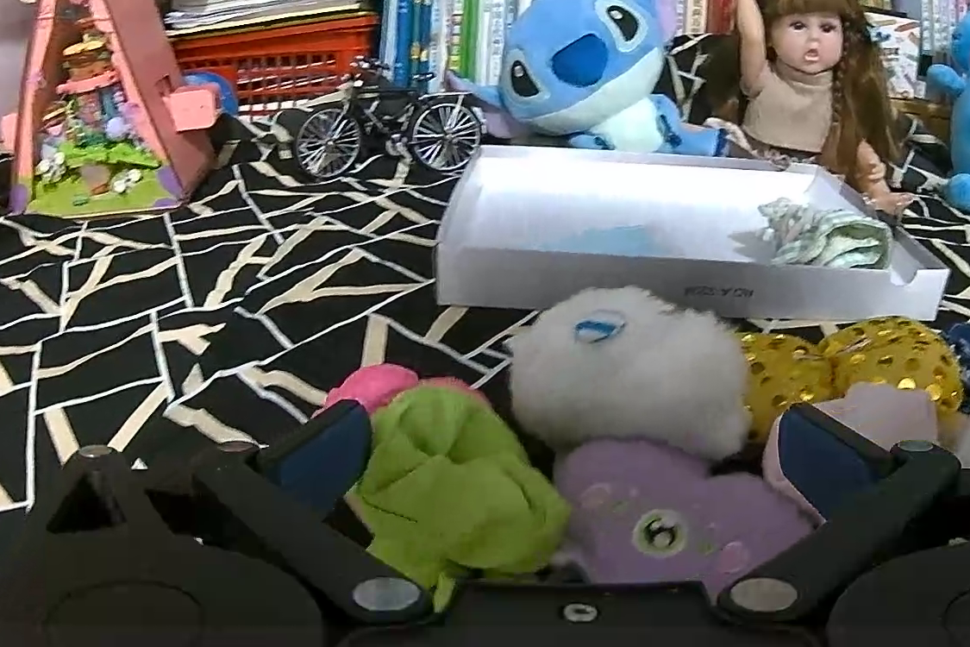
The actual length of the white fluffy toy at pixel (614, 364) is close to 0.08 meters.
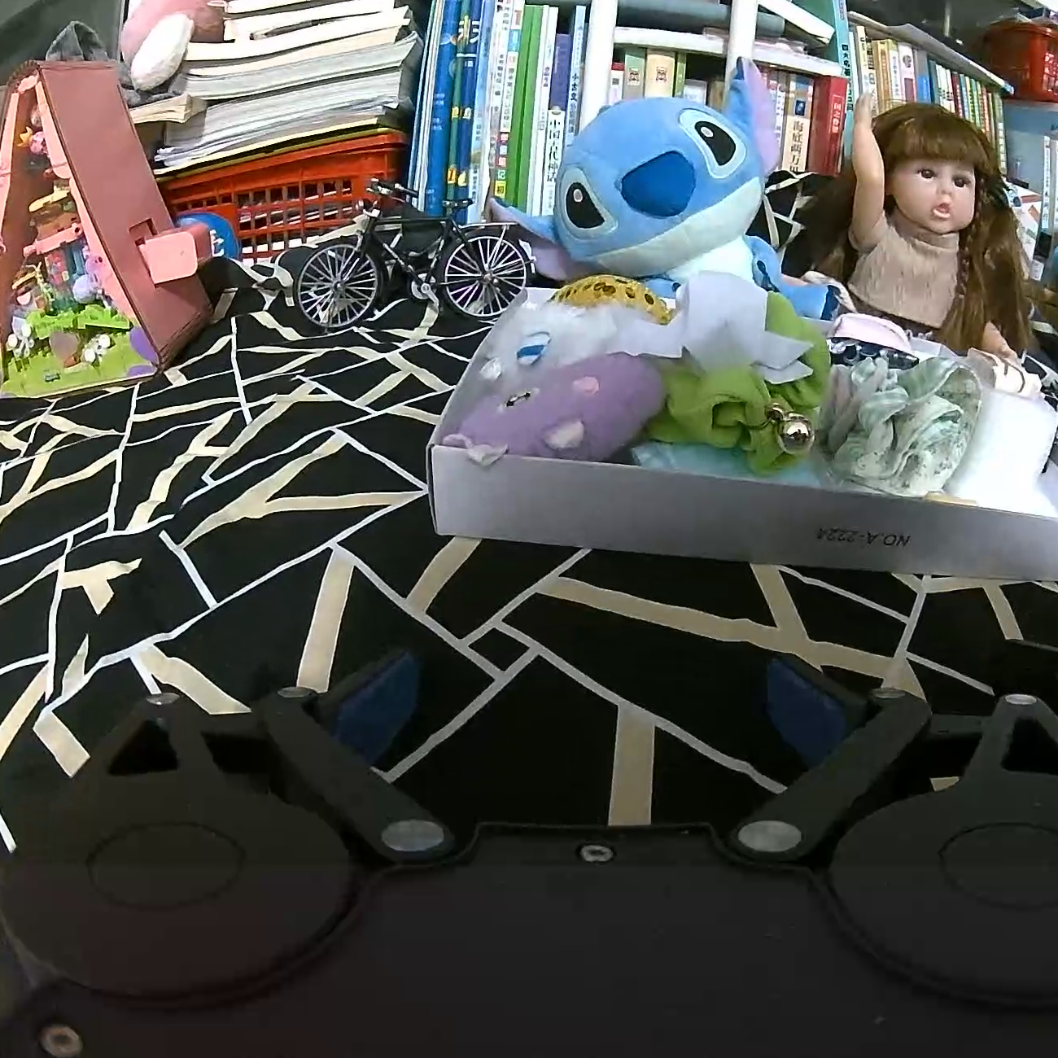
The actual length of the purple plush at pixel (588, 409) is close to 0.07 meters.
